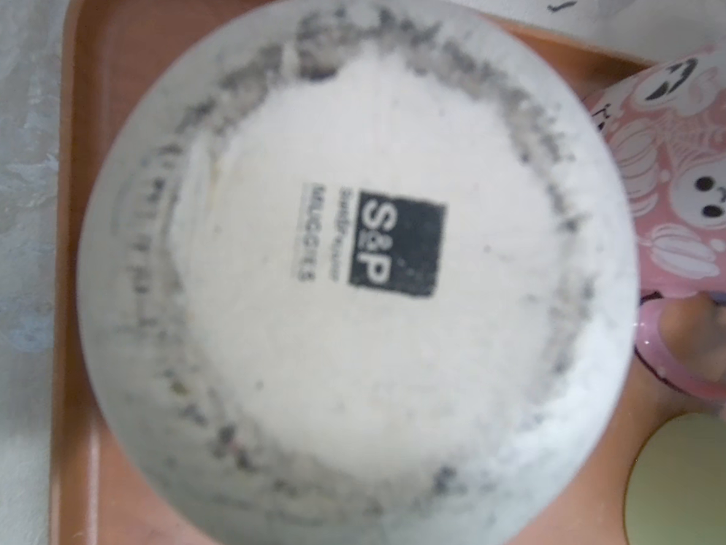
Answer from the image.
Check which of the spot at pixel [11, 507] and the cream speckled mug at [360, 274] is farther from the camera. The spot at pixel [11, 507]
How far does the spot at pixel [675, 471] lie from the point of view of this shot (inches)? 7.7in
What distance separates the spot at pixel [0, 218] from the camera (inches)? 5.0in
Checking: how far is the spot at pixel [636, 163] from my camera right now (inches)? 5.8in
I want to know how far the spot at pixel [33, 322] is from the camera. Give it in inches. 5.2in
